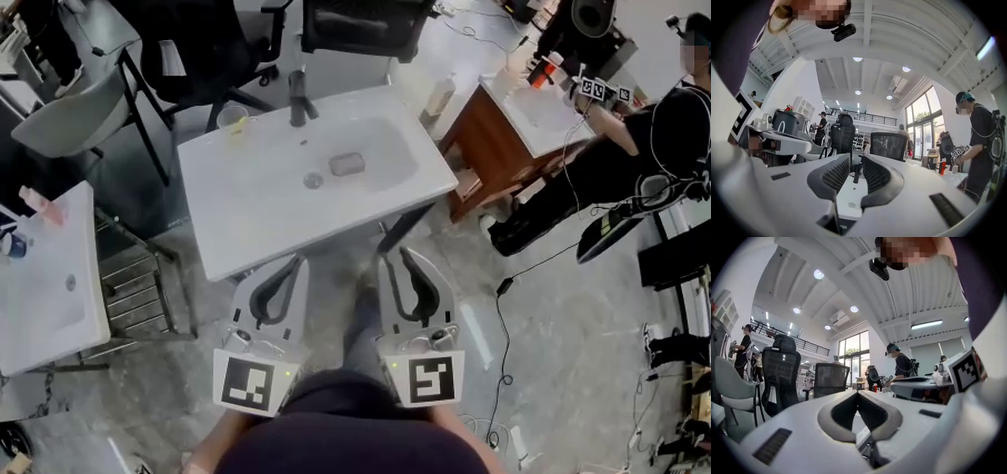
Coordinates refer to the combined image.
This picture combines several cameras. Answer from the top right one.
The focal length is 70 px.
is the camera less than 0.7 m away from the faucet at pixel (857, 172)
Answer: yes
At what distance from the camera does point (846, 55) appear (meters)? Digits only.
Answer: 1.08
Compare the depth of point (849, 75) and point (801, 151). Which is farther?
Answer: point (849, 75)
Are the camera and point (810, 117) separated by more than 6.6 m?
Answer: no
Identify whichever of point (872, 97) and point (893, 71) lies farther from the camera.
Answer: point (872, 97)
